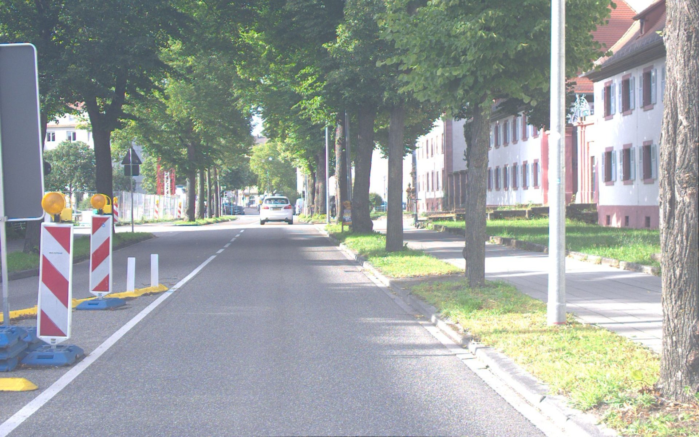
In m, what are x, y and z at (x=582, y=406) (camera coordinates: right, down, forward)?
(1.61, 1.30, 8.51)

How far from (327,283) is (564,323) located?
8.73 meters

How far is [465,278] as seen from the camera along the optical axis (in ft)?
68.3

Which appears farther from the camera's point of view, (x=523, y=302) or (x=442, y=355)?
(x=523, y=302)

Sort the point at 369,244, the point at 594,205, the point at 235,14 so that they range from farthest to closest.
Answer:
1. the point at 594,205
2. the point at 235,14
3. the point at 369,244

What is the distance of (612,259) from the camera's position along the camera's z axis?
23.6 m

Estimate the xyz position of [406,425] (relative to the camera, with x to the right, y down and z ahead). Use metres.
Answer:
(0.40, 1.41, 8.35)

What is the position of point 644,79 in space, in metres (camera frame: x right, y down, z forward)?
(12.57, -5.63, 52.68)

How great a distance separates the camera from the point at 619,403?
26.9 ft

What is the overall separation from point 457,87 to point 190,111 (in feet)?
185

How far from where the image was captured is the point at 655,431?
732cm

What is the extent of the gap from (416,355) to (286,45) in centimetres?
3585

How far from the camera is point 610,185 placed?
58554mm

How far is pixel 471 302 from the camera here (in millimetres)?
15952

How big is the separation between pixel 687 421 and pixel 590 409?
2.83 ft

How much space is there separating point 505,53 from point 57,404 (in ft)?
29.6

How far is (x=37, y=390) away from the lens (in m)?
9.62

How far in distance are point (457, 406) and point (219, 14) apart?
38070 millimetres

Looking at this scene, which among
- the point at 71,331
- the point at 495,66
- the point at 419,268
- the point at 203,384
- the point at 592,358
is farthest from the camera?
the point at 419,268

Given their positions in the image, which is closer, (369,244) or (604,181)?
(369,244)

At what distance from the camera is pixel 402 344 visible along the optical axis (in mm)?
12880

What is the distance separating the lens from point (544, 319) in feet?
45.7

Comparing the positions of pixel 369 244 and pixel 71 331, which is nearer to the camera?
pixel 71 331
